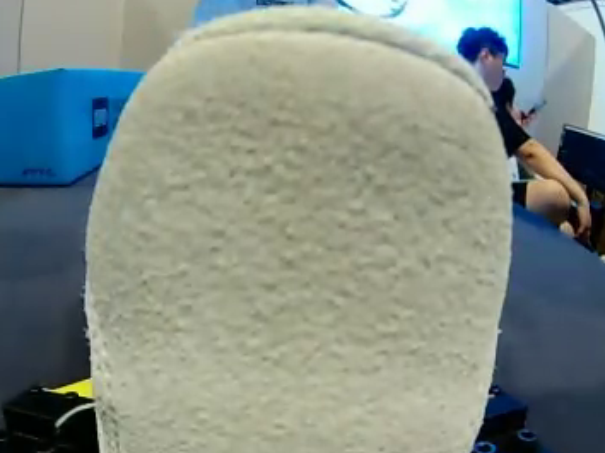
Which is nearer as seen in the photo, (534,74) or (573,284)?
(573,284)

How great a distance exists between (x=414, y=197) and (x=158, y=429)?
0.156 ft

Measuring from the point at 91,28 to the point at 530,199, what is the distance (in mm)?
2790

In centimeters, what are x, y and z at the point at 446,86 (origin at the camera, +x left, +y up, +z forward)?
(-2.0, 1.9, 4.5)

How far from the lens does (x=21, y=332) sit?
138 millimetres

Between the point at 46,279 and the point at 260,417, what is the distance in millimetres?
212

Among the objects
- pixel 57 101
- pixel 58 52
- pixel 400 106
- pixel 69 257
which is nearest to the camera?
pixel 400 106

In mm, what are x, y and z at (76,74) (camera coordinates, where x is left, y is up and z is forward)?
(261, 183, 337)

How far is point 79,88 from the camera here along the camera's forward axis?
354 mm

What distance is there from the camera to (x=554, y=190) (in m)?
0.96

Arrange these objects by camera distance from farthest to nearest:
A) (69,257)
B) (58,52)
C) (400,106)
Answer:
(58,52) > (69,257) > (400,106)

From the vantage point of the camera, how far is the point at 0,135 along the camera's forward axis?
0.32 metres

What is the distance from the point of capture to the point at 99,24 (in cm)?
203.2

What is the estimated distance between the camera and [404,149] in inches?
1.70

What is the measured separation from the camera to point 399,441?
0.145 ft

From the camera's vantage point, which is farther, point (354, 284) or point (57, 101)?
point (57, 101)

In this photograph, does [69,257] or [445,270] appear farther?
[69,257]

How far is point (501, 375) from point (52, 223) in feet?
1.16

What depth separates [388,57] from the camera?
0.04 m

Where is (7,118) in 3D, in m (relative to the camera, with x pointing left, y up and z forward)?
(0.348, 0.134, 0.312)

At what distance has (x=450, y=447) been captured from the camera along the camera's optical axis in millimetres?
46

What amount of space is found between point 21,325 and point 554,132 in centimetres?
290.1

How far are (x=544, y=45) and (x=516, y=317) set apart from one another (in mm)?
2632
